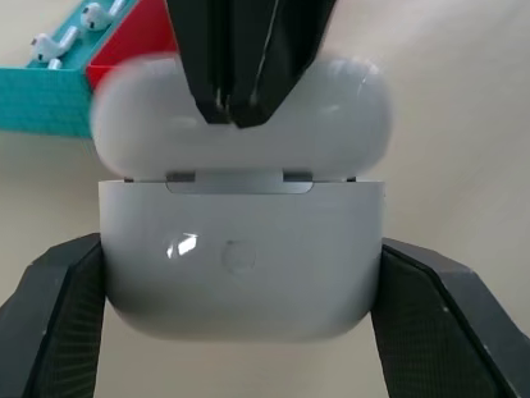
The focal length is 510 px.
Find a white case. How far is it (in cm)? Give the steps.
Pixel: (240, 261)
Edges: (99, 198), (381, 200)
Apparent size = √((381 − 99)² + (200 − 198)²) = 282 px
Real size ≈ 4.9 cm
Distance = focal length × real size / apparent size = 510 × 4.9 / 282 = 8.9 cm
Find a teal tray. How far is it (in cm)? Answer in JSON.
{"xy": [56, 88], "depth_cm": 23.5}
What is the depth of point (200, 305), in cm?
8.8
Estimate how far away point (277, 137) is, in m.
0.083
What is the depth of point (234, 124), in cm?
8.3
